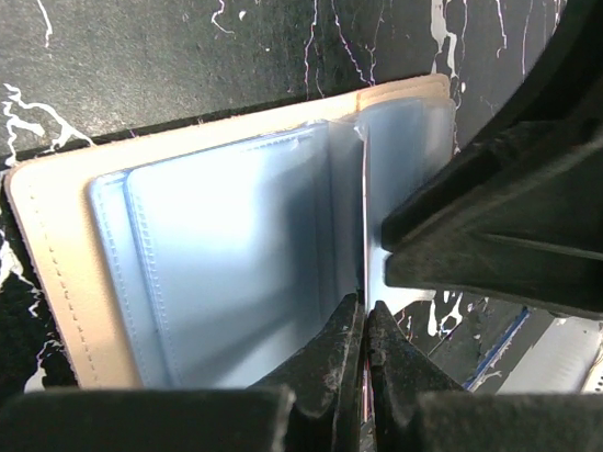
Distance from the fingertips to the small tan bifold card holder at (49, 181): 89 mm.
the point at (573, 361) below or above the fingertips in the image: Below.
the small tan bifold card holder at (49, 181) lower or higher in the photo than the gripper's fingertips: Higher.
